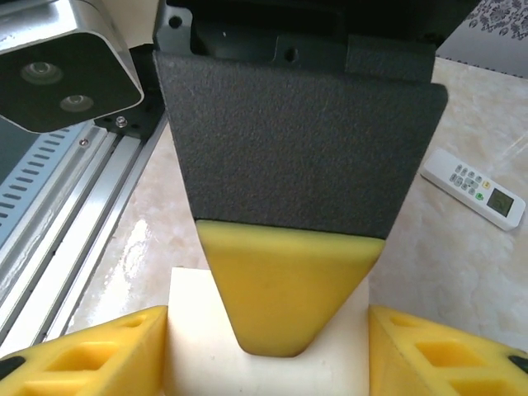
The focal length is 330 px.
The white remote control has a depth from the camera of 0.416 metres.
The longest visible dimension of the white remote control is 0.130 metres.
